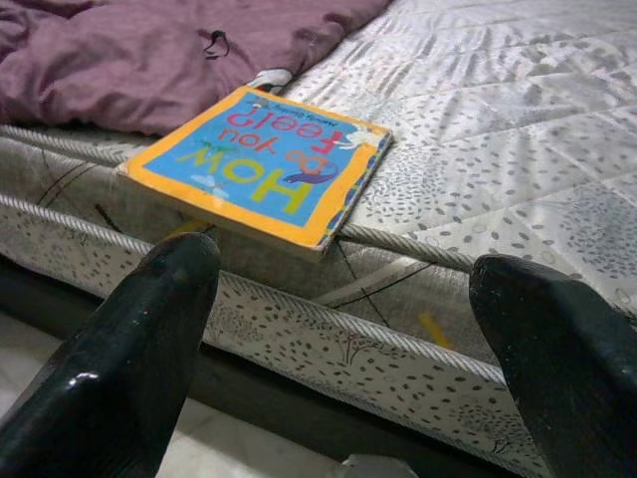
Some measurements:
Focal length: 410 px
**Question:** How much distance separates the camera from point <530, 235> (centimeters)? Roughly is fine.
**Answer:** Point <530, 235> has a depth from the camera of 29 centimeters.

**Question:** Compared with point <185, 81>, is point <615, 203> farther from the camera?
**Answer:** no

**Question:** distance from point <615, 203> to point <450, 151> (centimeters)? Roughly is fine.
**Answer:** Point <615, 203> and point <450, 151> are 14 centimeters apart.

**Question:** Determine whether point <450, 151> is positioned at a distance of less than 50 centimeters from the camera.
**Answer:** yes

